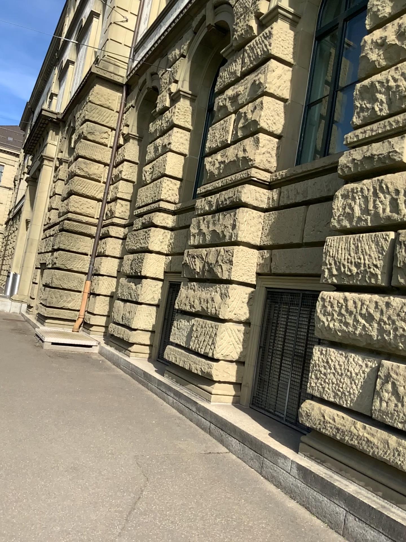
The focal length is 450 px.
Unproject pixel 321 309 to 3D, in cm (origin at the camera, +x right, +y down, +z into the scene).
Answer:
(108, 40, 408)

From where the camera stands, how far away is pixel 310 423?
12.8ft

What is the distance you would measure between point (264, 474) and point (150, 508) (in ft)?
4.00

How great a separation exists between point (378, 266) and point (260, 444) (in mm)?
2077

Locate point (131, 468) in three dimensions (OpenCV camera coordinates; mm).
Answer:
(-604, 1719, 3820)

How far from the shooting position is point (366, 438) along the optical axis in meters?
3.39

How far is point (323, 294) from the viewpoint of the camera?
4059 mm

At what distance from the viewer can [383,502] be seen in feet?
10.4

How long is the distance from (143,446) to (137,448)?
0.29ft

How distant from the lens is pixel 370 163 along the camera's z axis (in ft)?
13.1

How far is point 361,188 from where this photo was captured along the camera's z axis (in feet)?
12.9

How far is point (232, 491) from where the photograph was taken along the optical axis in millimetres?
3721

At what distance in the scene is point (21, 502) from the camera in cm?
309

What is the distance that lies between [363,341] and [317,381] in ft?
2.02

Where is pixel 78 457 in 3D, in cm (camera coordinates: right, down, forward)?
(-107, 165, 388)

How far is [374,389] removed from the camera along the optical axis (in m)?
3.45
